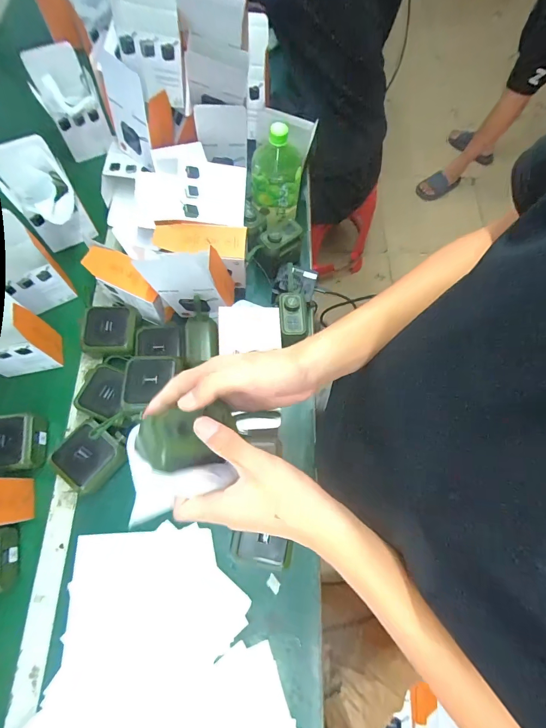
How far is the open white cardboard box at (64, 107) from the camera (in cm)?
72.3
